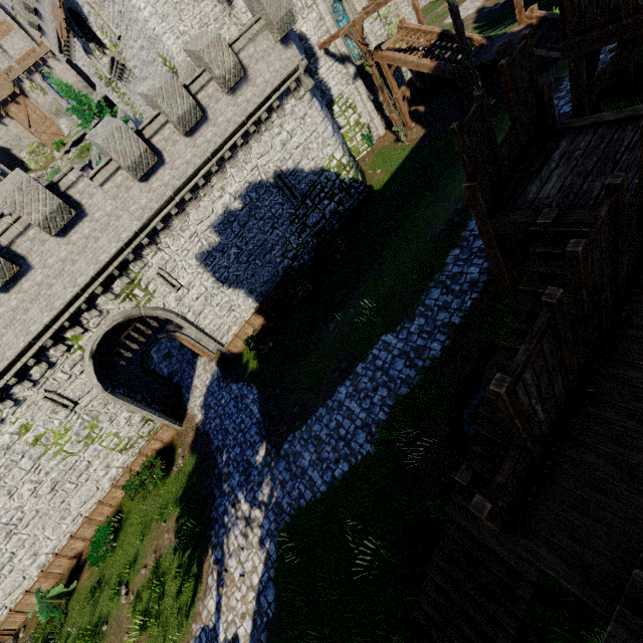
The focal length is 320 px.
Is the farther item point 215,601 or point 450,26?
point 450,26

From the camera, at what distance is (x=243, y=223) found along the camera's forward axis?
18.0 meters

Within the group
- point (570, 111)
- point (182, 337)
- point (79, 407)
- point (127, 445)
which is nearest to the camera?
point (570, 111)

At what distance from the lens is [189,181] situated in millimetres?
15531

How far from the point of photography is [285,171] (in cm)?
1869

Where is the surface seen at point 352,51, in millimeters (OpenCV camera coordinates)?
(2273, -20006, 23844)

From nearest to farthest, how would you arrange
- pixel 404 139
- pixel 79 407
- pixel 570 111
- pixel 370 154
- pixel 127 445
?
1. pixel 570 111
2. pixel 79 407
3. pixel 127 445
4. pixel 404 139
5. pixel 370 154

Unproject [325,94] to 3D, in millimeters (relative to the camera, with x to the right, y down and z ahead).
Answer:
(261, -16791, 23828)

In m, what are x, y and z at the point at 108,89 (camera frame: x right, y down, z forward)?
(-21.27, -23.07, 32.03)

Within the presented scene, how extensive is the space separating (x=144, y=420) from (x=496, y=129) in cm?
2415

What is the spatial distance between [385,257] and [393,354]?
6621 mm

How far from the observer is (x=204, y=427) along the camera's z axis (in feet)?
57.0

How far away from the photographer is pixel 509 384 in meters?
2.80

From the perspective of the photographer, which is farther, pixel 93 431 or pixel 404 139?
pixel 404 139

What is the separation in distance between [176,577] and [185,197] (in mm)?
16424

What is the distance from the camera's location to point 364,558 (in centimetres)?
845

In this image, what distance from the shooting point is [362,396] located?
1167cm

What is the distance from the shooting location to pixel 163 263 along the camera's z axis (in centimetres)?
1609

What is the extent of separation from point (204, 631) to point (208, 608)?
1.89ft

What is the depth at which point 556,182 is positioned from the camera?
6805mm

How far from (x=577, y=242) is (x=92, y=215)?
16.5 metres

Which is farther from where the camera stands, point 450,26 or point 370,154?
point 450,26

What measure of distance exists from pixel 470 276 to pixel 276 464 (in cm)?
1022
